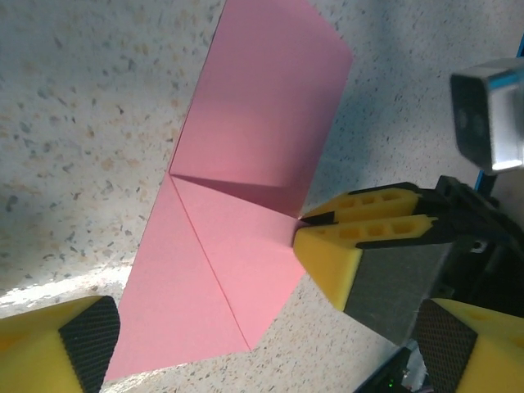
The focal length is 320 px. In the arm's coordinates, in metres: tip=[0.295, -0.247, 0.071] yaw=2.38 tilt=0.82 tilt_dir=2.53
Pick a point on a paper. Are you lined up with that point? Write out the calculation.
Paper: at (217, 270)
Where the gripper would land if it went straight down: (161, 242)
Gap right in the image ≈ 0.026 m
Gap up in the image ≈ -0.025 m
Image right, in the arm's axes = (cos(yaw), sin(yaw)) = (cos(2.38), sin(2.38)) = (-0.724, 0.690)
Image up, in the arm's axes = (-sin(yaw), cos(yaw)) = (-0.690, -0.724)
Move = gap right · image right + gap up · image up = 0.026 · (-0.724, 0.690) + (-0.025) · (-0.690, -0.724) = (-0.002, 0.036) m
Goal = tip + move = (0.295, -0.247) + (-0.002, 0.036) = (0.293, -0.211) m
Distance to move = √((-0.002)² + 0.036²) = 0.036 m
Lined up (within 0.02 m)? 0.036 ≥ 0.02, so no
